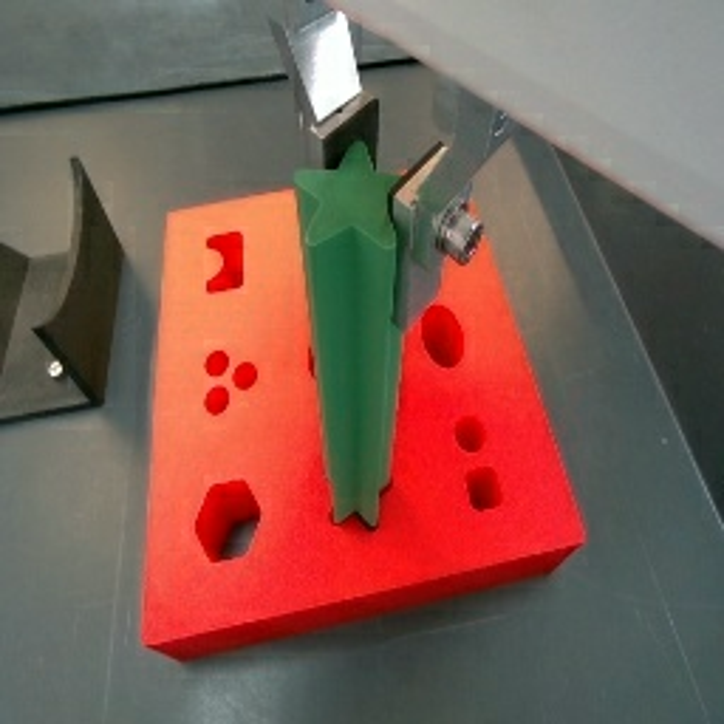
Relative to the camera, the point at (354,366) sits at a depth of 0.158 metres.
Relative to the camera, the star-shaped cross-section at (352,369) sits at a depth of 0.159 metres.
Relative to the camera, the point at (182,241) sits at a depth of 0.322 metres.
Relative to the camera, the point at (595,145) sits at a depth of 0.064 metres.
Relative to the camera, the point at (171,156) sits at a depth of 0.438 metres.
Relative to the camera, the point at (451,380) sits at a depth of 0.271 metres.
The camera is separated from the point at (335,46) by 0.124 metres.
